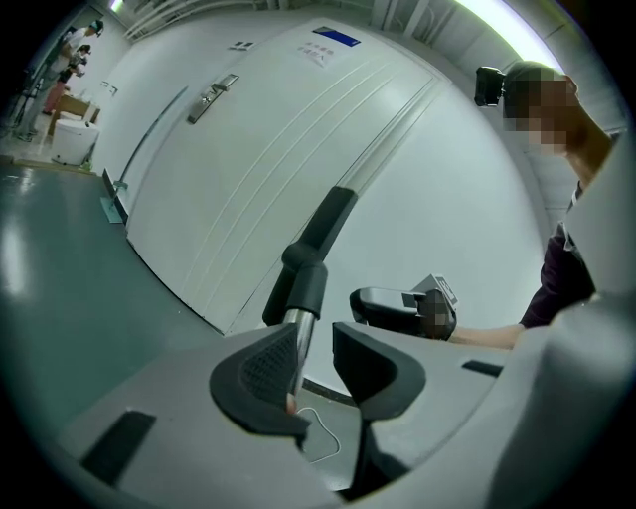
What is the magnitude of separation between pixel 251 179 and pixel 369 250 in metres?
0.56

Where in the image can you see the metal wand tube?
[303, 344]

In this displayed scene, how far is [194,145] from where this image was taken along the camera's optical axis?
0.48 m

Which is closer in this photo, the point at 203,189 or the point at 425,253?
the point at 203,189

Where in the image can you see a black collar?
[305,284]

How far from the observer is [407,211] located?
57.9 centimetres

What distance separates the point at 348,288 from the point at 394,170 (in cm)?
54.5

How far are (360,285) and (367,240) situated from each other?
19.7 centimetres

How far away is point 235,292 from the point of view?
1.997ft

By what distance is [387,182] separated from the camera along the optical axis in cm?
55.9

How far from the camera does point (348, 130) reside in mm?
520

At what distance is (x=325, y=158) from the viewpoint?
53.8 cm

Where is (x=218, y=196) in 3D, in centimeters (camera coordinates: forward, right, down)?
(53.5, -41.7, -23.6)

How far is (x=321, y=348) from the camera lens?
0.68 metres

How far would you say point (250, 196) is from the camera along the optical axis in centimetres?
54.7

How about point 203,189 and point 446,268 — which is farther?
point 446,268

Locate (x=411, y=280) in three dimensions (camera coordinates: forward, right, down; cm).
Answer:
(62.7, 43.4, 13.0)

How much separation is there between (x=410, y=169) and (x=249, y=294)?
901 millimetres
